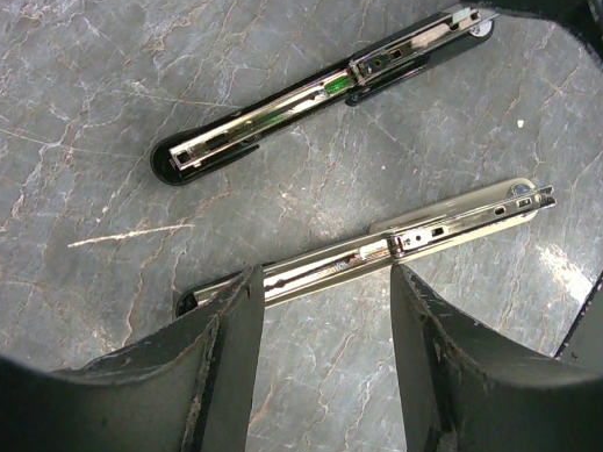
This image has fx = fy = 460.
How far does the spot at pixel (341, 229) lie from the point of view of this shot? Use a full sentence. The depth at the spot at pixel (341, 229) is 31.5 cm.
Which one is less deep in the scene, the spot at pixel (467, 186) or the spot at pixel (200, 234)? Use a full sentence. Looking at the spot at pixel (467, 186) and the spot at pixel (200, 234), what sits nearer the lens is the spot at pixel (200, 234).
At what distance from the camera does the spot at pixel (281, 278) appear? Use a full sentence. Measured from the camera, the spot at pixel (281, 278) is 27.6 cm away.
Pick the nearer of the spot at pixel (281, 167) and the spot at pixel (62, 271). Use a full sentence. Between the spot at pixel (281, 167) and the spot at pixel (62, 271), the lens is nearest to the spot at pixel (62, 271).
